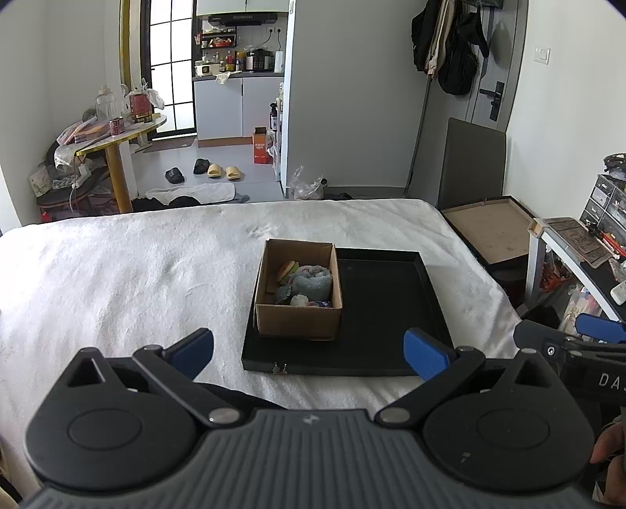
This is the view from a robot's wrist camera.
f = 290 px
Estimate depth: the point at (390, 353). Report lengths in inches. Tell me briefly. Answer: From the viewpoint of this photo, the point at (390, 353) is 19 inches away.
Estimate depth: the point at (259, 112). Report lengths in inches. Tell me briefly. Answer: From the viewpoint of this photo, the point at (259, 112) is 93 inches away.
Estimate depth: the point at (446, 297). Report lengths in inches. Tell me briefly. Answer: From the viewpoint of this photo, the point at (446, 297) is 24 inches away.
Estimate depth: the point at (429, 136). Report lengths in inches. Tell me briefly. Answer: From the viewpoint of this photo, the point at (429, 136) is 62 inches away.
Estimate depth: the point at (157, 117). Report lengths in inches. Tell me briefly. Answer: From the viewpoint of this photo, the point at (157, 117) is 39 inches away.
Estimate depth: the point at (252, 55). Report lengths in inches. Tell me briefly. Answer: From the viewpoint of this photo, the point at (252, 55) is 86 inches away.
